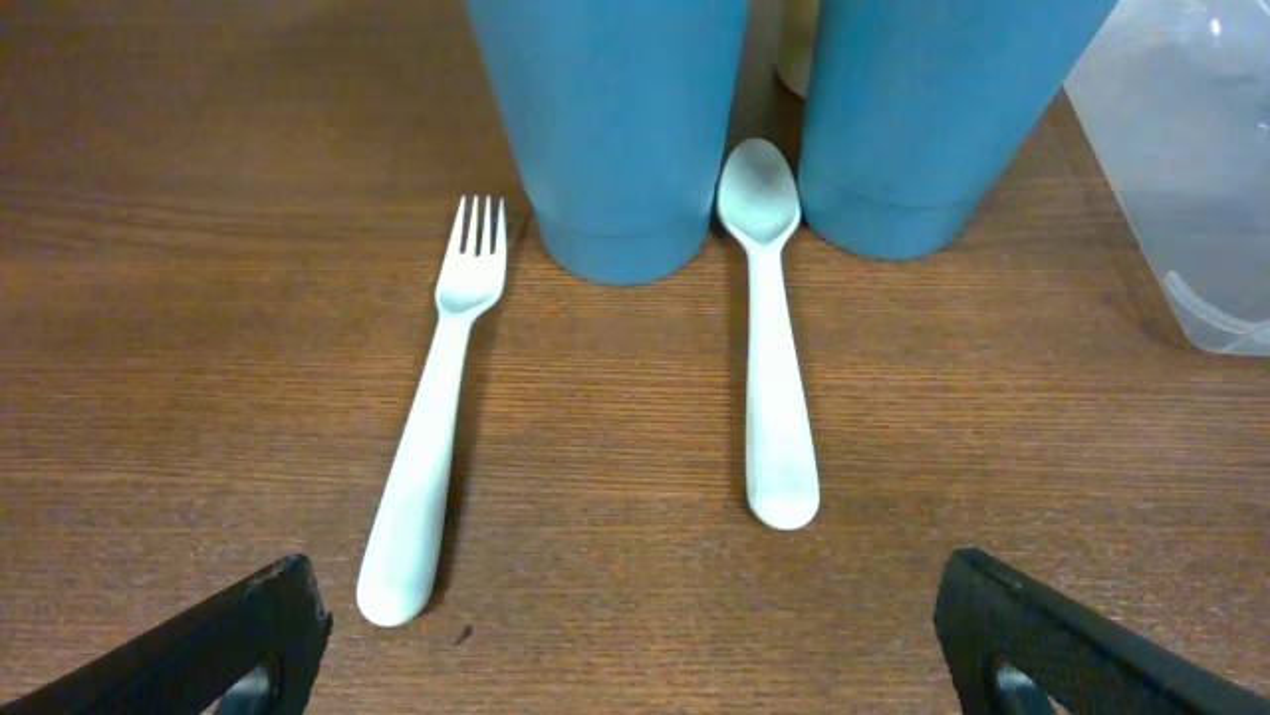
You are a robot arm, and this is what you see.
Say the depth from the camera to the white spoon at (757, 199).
10.1 inches
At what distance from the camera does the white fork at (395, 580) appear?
7.3 inches
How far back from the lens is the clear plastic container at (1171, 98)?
11.5 inches
